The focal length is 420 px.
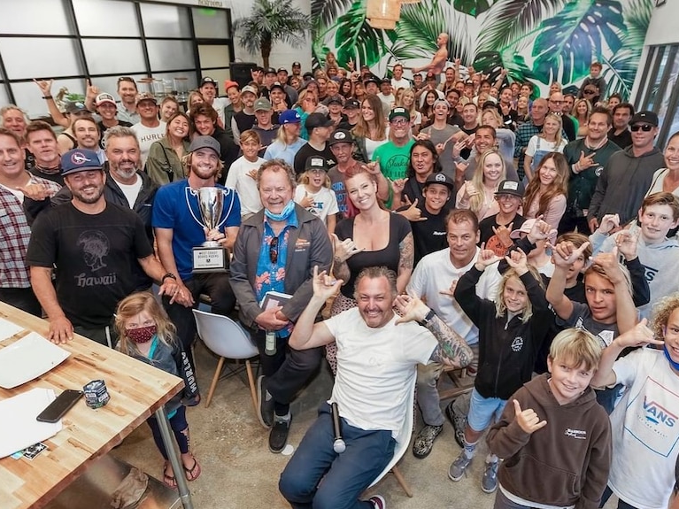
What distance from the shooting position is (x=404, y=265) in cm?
277

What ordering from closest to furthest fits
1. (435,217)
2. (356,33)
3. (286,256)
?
1. (286,256)
2. (435,217)
3. (356,33)

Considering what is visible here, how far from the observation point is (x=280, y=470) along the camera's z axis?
2.50m

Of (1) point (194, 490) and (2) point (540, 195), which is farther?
(2) point (540, 195)

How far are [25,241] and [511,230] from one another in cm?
303

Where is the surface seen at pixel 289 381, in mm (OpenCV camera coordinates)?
(-298, 768, 2548)

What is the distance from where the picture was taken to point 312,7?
12.5m

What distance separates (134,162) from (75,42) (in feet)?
21.9

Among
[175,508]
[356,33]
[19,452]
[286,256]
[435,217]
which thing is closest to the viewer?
[19,452]

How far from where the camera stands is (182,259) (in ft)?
9.49

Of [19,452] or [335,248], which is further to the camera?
[335,248]

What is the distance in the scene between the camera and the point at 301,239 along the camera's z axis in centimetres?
251

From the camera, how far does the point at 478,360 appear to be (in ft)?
7.58

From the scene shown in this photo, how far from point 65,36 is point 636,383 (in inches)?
374

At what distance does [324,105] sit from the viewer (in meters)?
5.75

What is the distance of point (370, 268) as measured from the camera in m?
2.11

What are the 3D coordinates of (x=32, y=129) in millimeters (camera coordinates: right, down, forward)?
(-2170, -882, 3027)

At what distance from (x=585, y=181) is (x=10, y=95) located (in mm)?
8344

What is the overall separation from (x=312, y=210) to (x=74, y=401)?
198 cm

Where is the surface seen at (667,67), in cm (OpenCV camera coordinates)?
(606, -345, 766)

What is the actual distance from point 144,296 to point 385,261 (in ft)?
4.60

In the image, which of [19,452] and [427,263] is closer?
[19,452]

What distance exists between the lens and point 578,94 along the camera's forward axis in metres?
9.73
